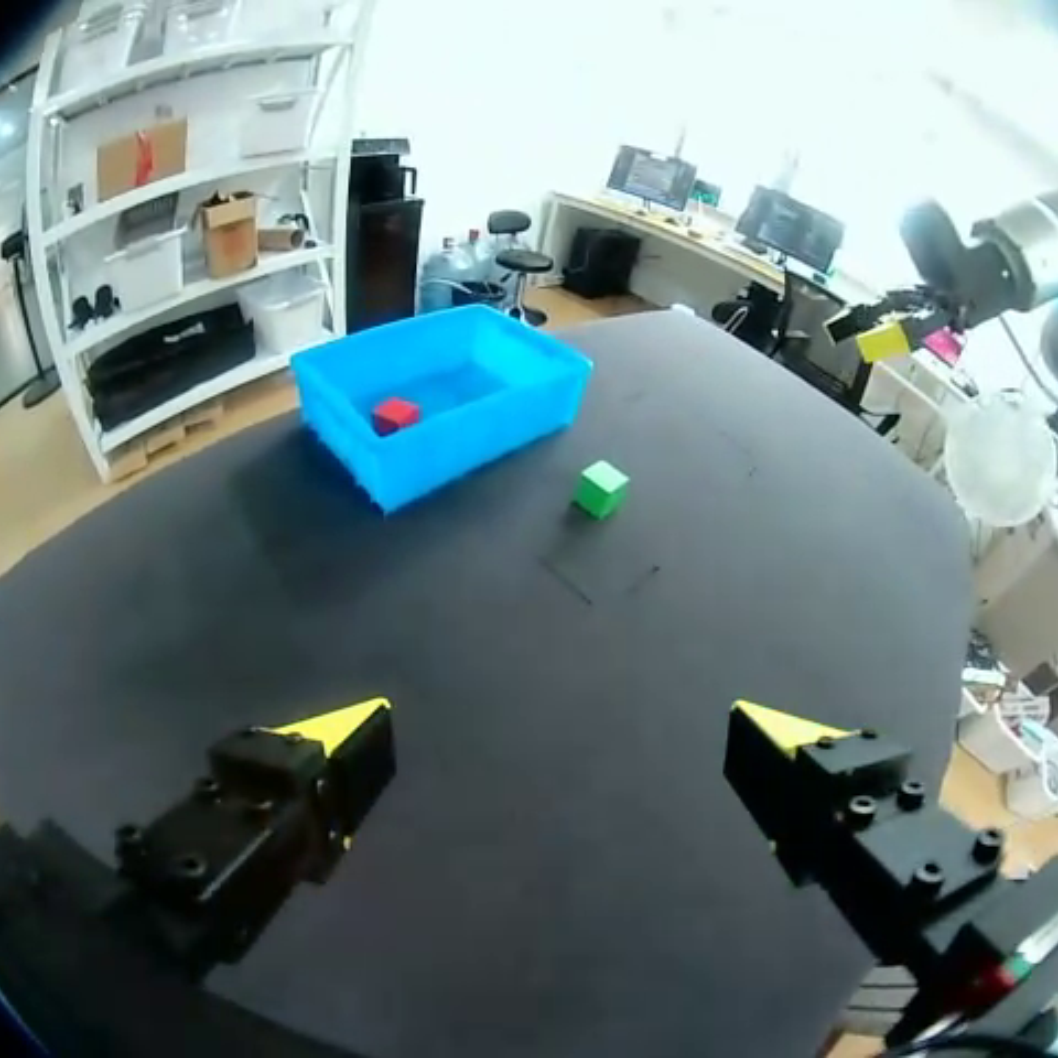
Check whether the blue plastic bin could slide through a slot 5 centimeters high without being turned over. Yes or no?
No
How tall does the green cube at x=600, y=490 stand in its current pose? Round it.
3 centimeters
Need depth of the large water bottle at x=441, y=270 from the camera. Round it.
191 centimeters
